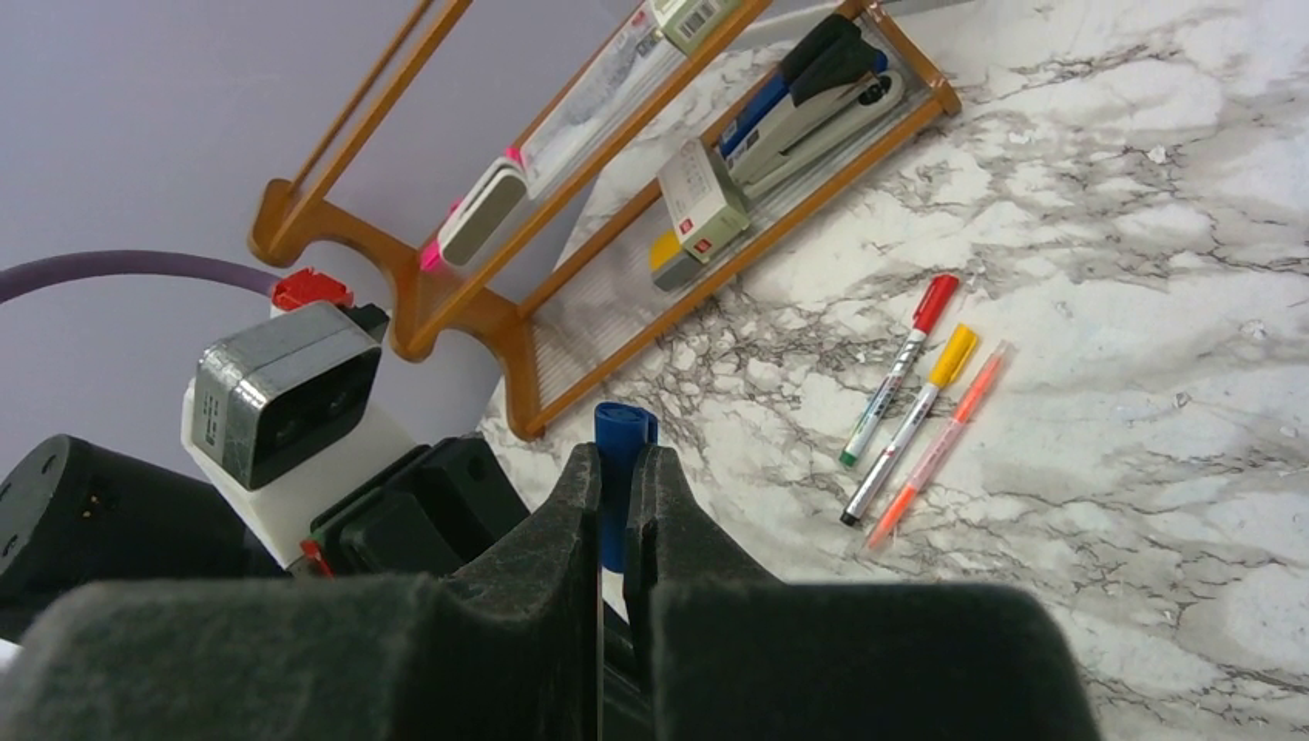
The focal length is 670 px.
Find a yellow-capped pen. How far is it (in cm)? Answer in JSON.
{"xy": [956, 351], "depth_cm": 41.1}
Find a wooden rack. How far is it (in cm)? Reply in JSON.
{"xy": [443, 300], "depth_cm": 62.9}
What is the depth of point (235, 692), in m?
0.031
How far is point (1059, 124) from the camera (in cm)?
43.2
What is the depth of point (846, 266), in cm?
50.9
